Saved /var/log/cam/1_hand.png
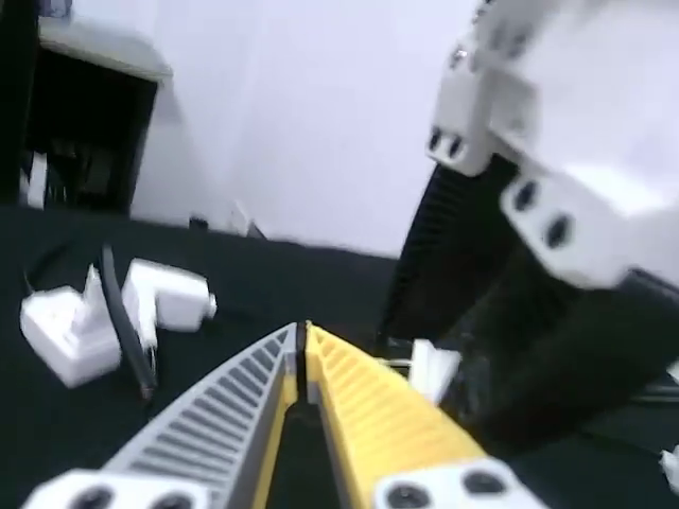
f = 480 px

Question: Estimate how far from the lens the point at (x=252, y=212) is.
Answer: Around 1.514 meters.

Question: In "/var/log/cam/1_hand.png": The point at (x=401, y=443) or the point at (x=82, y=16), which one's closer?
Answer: The point at (x=401, y=443), I think.

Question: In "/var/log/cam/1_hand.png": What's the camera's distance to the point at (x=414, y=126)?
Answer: Looks like 0.999 meters.

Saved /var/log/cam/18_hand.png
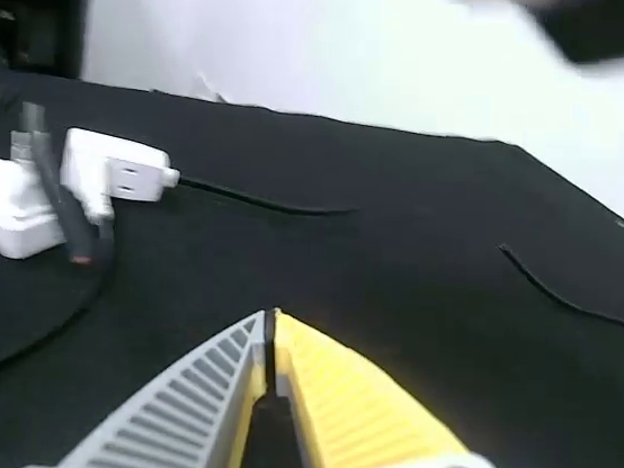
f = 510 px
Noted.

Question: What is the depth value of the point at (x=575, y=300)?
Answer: Roughly 0.391 meters from the viewpoint.

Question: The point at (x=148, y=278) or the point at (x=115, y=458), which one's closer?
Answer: the point at (x=115, y=458)

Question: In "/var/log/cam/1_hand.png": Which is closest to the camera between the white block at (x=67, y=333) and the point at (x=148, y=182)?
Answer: The white block at (x=67, y=333) is nearer.

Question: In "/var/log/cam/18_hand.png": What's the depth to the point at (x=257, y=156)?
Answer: 0.391 meters from the camera.

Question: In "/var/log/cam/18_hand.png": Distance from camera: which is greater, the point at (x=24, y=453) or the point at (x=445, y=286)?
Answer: That would be the point at (x=445, y=286).

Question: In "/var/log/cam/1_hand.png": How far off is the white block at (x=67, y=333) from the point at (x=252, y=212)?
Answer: ~1.298 meters

